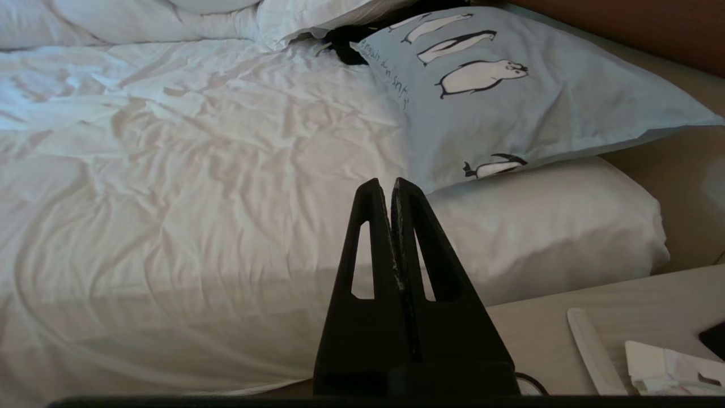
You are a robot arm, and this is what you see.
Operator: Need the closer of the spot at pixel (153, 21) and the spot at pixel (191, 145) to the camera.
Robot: The spot at pixel (191, 145)
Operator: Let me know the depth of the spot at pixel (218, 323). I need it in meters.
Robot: 0.459 metres
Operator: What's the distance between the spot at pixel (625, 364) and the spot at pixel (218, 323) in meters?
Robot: 0.463 metres
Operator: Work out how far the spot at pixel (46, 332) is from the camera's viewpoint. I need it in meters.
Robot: 0.435 metres
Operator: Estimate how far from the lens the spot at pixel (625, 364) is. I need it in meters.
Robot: 0.378 metres
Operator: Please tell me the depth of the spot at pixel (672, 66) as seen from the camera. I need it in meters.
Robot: 0.538 metres
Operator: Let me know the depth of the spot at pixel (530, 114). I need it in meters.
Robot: 0.460 metres
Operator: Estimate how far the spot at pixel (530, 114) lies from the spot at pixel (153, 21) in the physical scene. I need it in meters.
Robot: 1.208 metres
